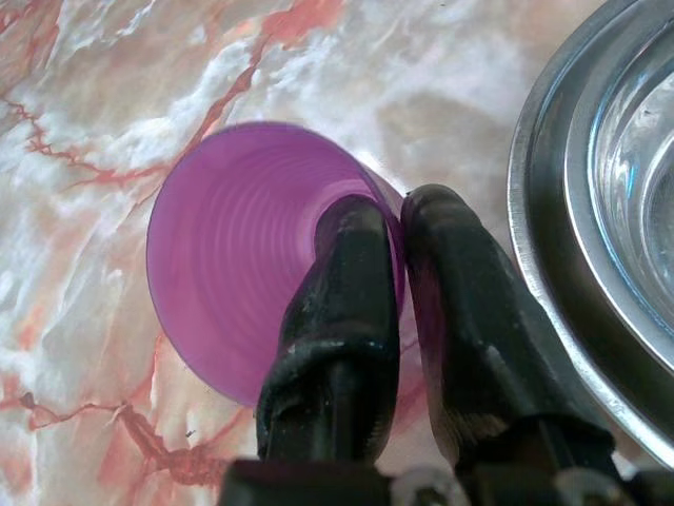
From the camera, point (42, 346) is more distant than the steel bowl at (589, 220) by 12.8 centimeters.
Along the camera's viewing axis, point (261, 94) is 25.6 centimeters out.
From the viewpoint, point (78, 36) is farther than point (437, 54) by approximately 20.6 centimeters.
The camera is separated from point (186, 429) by 18.3 centimeters.
